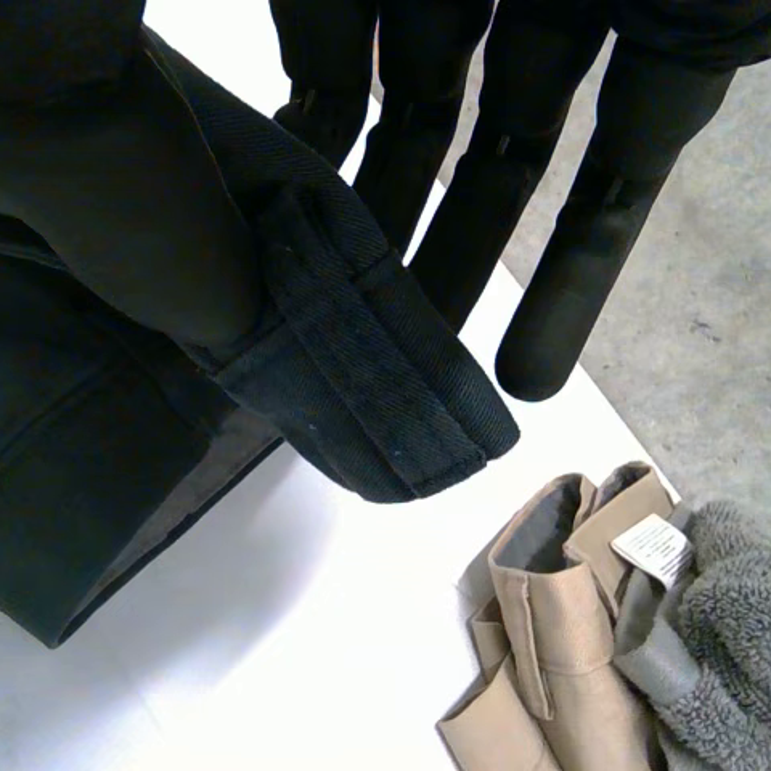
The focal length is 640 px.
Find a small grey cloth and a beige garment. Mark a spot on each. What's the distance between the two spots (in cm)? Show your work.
Small grey cloth: at (741, 657), depth ~ 21.8 cm
Beige garment: at (595, 723), depth ~ 23.1 cm
Offset in the image plane ~ 5.5 cm
Depth offset = 23.1 - 21.8 = 1.3 cm
Total distance = sqrt(offset in the image plane**2 + depth offset**2) = sqrt(5.5**2 + 1.3**2) = 5.7 cm
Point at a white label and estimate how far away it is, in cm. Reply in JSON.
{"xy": [652, 545], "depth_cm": 31.8}
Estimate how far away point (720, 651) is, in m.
0.23
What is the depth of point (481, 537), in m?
0.34
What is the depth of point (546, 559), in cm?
33.0
